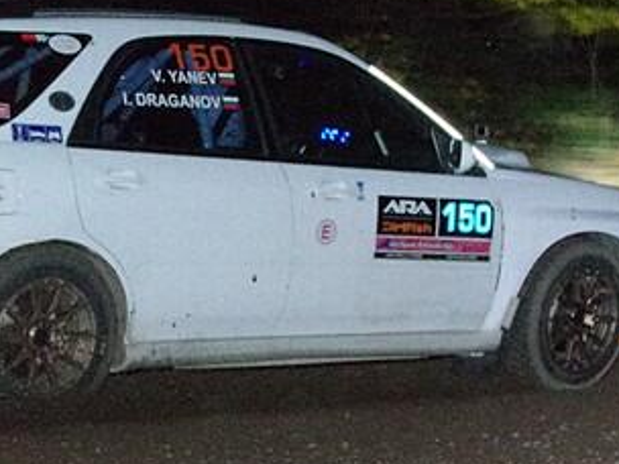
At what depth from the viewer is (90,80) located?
7872 mm

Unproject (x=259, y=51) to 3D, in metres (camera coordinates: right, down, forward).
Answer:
(-0.22, -0.78, 8.48)

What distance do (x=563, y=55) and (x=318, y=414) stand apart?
28.2ft

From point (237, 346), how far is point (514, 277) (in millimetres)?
1510

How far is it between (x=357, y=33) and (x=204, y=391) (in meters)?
9.60

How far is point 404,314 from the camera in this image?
877cm

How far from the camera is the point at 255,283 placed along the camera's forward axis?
27.0ft

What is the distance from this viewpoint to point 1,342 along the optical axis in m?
7.71

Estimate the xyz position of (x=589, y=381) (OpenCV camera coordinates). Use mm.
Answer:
(1319, 708, 9429)

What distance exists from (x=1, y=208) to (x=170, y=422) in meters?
1.18

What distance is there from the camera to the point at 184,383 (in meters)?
8.86

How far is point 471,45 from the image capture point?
673 inches

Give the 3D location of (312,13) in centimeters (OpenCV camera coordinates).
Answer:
(3, -204, 1832)

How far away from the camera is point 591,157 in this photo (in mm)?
13462

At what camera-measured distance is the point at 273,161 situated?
8.30 metres

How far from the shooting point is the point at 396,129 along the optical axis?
8834 mm

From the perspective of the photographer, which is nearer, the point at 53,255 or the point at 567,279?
the point at 53,255

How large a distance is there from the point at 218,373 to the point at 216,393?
0.47 metres

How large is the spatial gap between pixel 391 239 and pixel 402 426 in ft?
2.80
